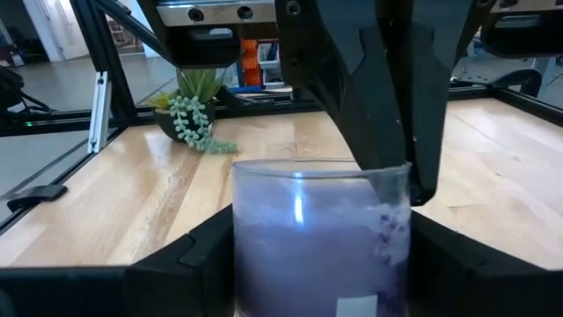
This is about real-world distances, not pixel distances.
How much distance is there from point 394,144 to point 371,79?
0.019 metres

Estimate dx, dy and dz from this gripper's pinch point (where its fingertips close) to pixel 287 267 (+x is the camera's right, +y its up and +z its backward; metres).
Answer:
(-0.010, -0.007, 0.042)

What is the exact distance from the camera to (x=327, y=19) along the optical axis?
0.275 feet

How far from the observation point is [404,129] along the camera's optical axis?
0.257 feet

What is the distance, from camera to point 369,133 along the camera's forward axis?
0.078 meters

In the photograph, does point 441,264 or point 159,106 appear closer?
point 441,264

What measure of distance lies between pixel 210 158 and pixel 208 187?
0.076 meters

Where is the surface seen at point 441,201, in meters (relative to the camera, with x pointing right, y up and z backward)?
(0.167, -0.044, -0.298)

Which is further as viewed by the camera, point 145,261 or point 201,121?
point 201,121

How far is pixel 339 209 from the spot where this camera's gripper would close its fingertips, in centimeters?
4.5

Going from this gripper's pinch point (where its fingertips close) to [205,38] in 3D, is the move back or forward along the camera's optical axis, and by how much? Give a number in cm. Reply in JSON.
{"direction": "forward", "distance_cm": 2.5}

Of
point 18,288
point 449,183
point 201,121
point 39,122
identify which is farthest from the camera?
point 39,122

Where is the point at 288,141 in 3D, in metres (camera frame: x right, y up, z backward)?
(0.010, 0.030, -0.457)

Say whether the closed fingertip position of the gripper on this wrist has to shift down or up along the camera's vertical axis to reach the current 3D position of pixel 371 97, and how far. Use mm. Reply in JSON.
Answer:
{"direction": "up", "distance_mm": 36}

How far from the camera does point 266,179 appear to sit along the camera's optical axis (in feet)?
0.227

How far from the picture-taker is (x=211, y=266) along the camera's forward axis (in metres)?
0.065

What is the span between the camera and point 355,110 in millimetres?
83

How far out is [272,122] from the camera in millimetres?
532

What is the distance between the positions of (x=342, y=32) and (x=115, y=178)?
39.9 cm

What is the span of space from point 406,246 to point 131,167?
1.398 ft

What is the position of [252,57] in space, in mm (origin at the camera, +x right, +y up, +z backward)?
(-249, 820, -2277)

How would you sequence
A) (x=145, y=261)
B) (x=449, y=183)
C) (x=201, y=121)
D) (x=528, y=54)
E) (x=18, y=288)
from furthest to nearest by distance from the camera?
1. (x=201, y=121)
2. (x=449, y=183)
3. (x=528, y=54)
4. (x=145, y=261)
5. (x=18, y=288)

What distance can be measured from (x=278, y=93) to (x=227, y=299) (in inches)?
22.39

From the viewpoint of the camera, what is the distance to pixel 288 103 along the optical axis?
1.848 feet

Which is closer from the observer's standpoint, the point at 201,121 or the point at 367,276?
the point at 367,276

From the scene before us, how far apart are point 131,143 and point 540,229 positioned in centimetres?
55.6

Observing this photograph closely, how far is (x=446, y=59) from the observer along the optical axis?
0.079m
